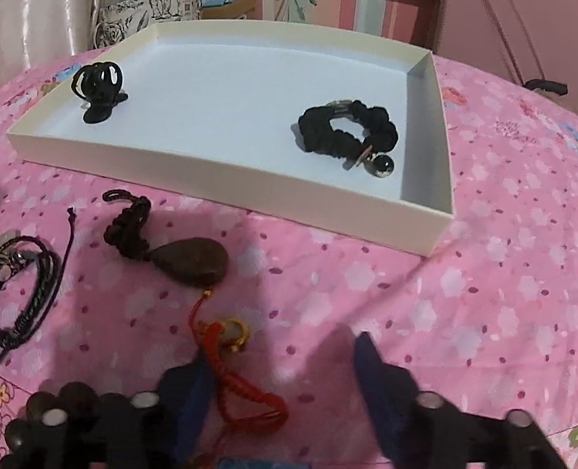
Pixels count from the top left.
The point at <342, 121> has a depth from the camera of 22.6 cm.
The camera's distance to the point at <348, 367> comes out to 12.1 cm.
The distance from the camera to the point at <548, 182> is 19.5 cm.
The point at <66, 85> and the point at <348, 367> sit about 33.2 cm from each other.
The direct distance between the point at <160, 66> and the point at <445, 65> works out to 32.2 cm.
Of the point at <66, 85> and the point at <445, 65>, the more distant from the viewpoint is the point at <445, 65>.
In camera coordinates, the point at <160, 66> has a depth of 29.4 cm.
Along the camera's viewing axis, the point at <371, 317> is 13.6 cm out.
